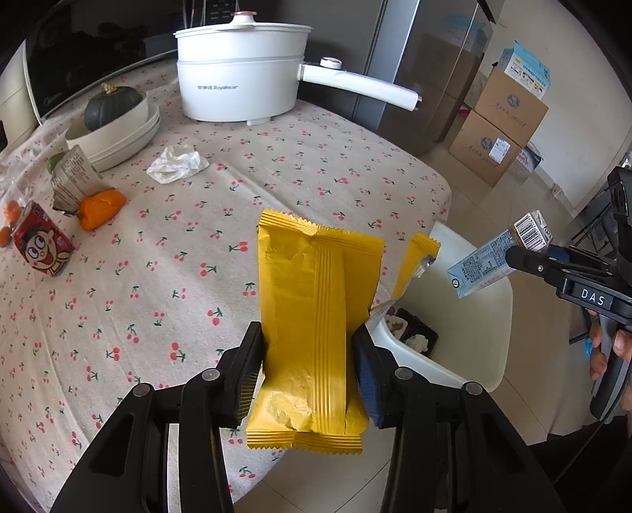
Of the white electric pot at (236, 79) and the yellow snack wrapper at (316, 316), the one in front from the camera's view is the yellow snack wrapper.
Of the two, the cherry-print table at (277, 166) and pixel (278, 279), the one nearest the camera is pixel (278, 279).
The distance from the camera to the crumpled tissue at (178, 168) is 23.5 centimetres.
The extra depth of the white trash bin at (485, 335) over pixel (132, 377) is 18.0 centimetres.
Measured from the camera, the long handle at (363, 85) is 30.8 centimetres away.
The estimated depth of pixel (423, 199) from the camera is 28.7 centimetres.
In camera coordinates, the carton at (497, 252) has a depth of 16.0 centimetres.
